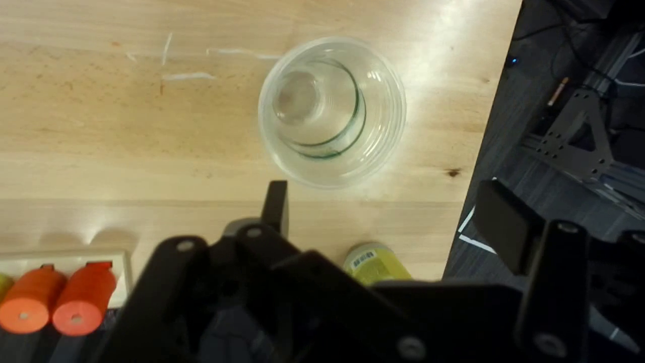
point (22, 347) z distance from camera - 377 millimeters
distance from camera to point (537, 201) - 1713 millimeters
point (159, 22) distance from viewpoint - 294 millimeters
